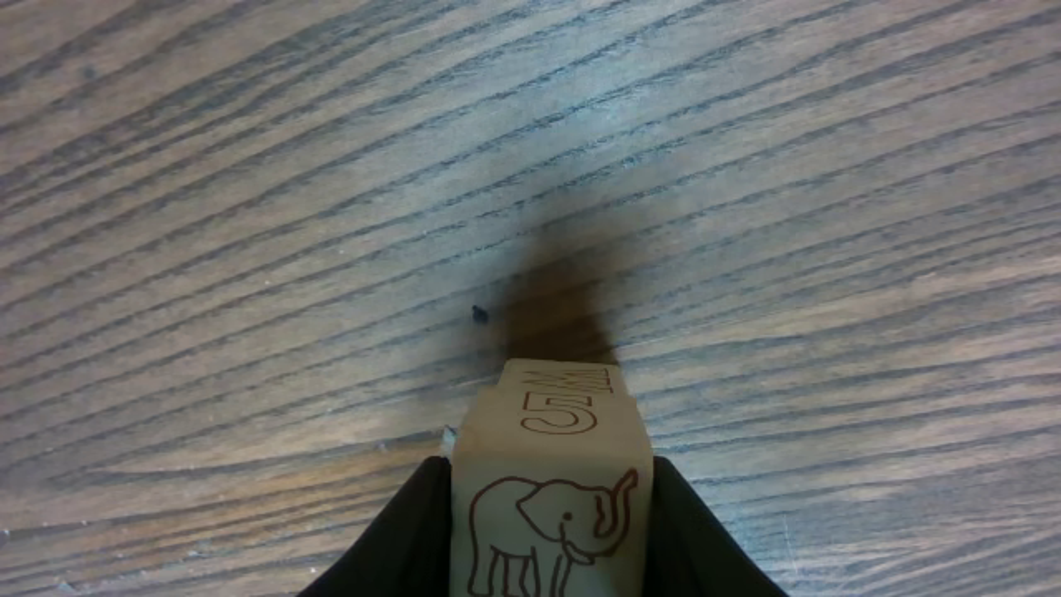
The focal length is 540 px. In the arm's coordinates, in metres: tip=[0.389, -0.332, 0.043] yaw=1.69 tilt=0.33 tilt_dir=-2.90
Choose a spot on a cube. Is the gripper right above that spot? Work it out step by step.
Cube: pixel (556, 422)
Spot straight below the gripper: (527, 490)
Offset right in the picture ~ 0.006 m
Offset up in the picture ~ 0.012 m
Picture right, in the arm's axes = (cos(yaw), sin(yaw)) = (cos(1.69), sin(1.69)) = (-0.119, 0.993)
Picture up, in the arm's axes = (-sin(yaw), cos(yaw)) = (-0.993, -0.119)
Move = offset right * picture right + offset up * picture up = 0.006 * (-0.119, 0.993) + 0.012 * (-0.993, -0.119) = (-0.013, 0.005) m
Goal = tip + move = (0.389, -0.332) + (-0.013, 0.005) = (0.376, -0.327) m
Length of the move = sqrt((-0.013)**2 + 0.005**2) = 0.014 m
Lined up (within 0.02 m)? 0.014 < 0.02, so yes
